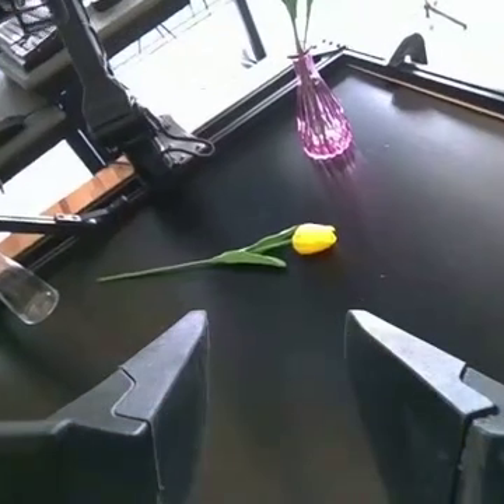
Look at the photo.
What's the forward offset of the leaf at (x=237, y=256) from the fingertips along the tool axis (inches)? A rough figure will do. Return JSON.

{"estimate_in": 17}

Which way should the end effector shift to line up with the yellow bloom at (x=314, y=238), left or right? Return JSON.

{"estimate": "right"}

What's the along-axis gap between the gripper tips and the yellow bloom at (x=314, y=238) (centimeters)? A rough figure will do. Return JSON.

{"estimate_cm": 39}

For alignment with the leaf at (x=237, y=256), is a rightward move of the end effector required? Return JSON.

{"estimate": false}

